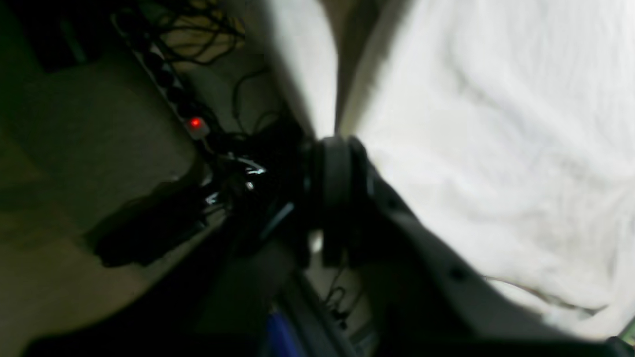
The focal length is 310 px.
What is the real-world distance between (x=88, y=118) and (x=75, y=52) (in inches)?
5.93

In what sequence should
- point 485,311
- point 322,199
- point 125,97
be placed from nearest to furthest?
point 485,311 < point 322,199 < point 125,97

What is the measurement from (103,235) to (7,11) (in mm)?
549

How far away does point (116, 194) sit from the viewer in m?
0.84

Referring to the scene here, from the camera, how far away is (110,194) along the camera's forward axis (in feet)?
2.75

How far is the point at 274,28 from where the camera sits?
0.379 feet

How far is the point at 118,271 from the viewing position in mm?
905

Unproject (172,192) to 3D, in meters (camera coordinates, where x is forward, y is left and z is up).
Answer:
(0.891, 0.405, -0.038)

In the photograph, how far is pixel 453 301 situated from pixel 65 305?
3.718 feet

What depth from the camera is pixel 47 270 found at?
832mm

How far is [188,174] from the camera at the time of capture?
0.90 metres

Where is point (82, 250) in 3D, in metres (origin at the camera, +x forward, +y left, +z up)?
(0.852, 0.625, -0.192)

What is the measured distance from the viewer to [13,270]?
0.80 m

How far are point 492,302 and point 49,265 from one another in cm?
108.2

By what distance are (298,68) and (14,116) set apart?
0.91 meters

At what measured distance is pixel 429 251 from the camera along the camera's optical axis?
0.220 feet

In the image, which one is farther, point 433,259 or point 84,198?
point 84,198

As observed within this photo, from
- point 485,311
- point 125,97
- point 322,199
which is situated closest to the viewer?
point 485,311

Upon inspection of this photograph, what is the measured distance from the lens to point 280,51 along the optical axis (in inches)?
4.66

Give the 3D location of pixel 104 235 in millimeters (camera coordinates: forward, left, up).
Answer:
(862, 573, -154)

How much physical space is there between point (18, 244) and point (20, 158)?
0.723 feet

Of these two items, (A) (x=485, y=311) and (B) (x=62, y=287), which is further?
(B) (x=62, y=287)

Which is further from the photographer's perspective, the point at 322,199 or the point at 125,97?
the point at 125,97
